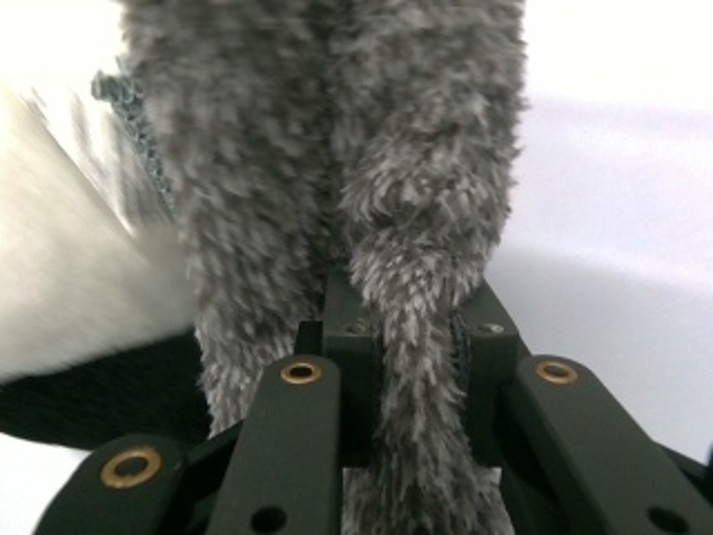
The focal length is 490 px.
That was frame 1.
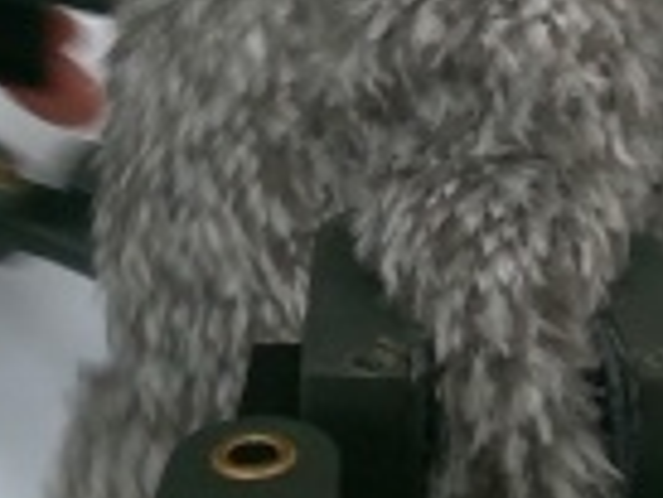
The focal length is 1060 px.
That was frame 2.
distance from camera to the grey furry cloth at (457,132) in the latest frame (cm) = 9.1
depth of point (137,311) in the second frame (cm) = 11.1
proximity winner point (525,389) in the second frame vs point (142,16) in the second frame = point (525,389) in the second frame
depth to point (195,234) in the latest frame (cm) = 10.8
